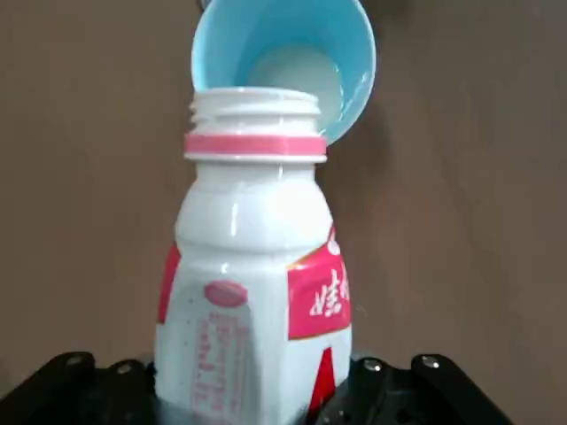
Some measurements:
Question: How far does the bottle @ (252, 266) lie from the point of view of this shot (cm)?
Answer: ~8.2 centimeters.

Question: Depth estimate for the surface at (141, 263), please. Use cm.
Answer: ~24.5 centimeters.

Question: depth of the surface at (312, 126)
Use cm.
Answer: ~9.2 centimeters.

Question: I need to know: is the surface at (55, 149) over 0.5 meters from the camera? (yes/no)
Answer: No.

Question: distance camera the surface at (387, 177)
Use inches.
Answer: ~8.7 inches.

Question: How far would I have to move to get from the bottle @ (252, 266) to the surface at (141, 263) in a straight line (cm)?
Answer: ~19.0 centimeters.

